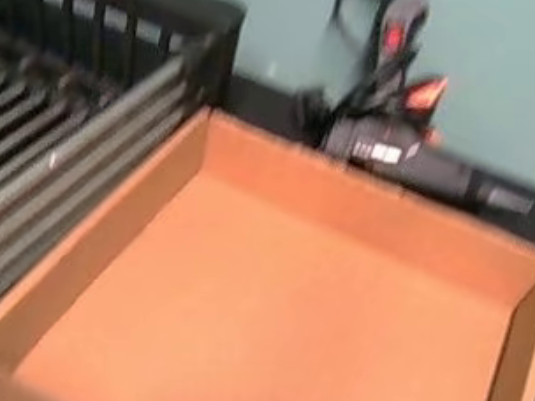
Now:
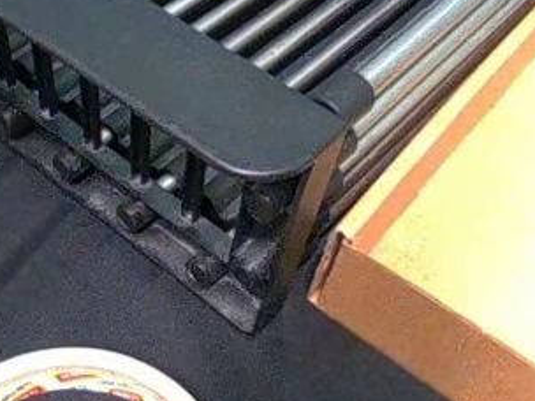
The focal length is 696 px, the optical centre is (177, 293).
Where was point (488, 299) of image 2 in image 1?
[116, 382]
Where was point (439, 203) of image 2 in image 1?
[87, 310]
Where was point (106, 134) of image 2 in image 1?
out of view
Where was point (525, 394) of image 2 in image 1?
out of view
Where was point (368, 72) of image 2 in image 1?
out of view
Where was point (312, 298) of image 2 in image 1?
out of view
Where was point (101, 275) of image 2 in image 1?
out of view
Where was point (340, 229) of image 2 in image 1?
out of view
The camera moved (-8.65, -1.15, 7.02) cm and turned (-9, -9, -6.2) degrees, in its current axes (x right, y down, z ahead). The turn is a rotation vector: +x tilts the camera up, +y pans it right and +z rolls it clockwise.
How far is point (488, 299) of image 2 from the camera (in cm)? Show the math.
Match in image 1: (116, 382)
Lens distortion: small
Corrected for the turn = (116, 382) rotated by (9, 9, 6.2) degrees = (222, 271)
Shift in x = 222 - 488 = -266 px
Pixels from centre = 222 - 177 = 45 px
Depth = (focal length * move right - pixels from centre * move ahead) / shift = (696 * (-8.65) - 45 * 7.02) / (-266) = (-6020.4 - 315.9) / (-266) = -6336.3 / (-266) = 23.8 cm
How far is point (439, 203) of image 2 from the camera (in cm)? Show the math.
Match in image 1: (87, 310)
Lens distortion: small
Corrected for the turn = (87, 310) rotated by (9, 9, 6.2) degrees = (201, 196)
Shift in x = 201 - 439 = -238 px
Pixels from centre = 201 - 177 = 24 px
Depth = (focal length * move right - pixels from centre * move ahead) / shift = (696 * (-8.65) - 24 * 7.02) / (-238) = (-6020.4 - 168.48) / (-238) = -6188.88 / (-238) = 26.0 cm
